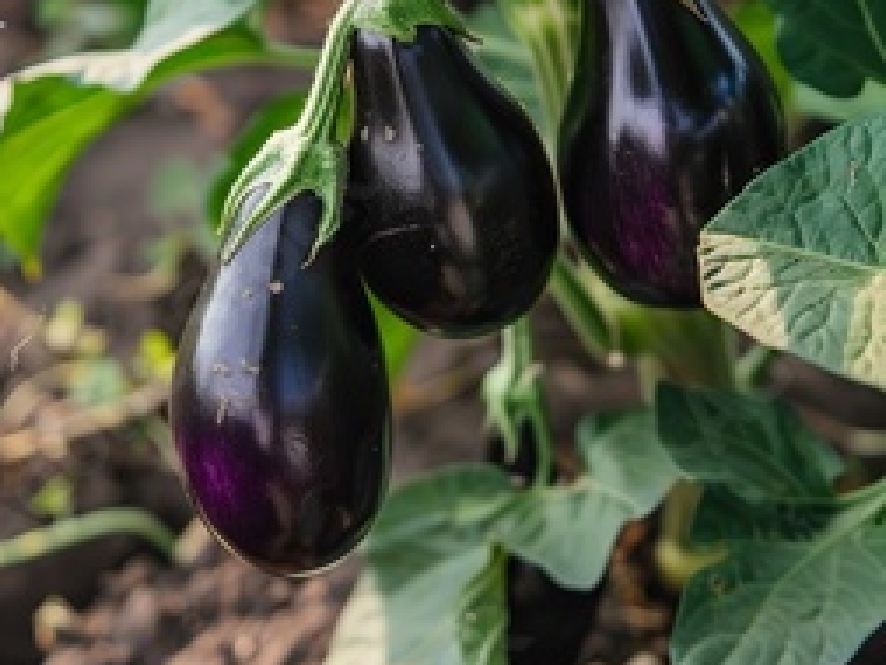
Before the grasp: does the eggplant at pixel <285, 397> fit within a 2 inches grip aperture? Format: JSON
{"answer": false}
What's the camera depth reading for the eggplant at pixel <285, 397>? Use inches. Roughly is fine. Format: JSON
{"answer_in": 36}
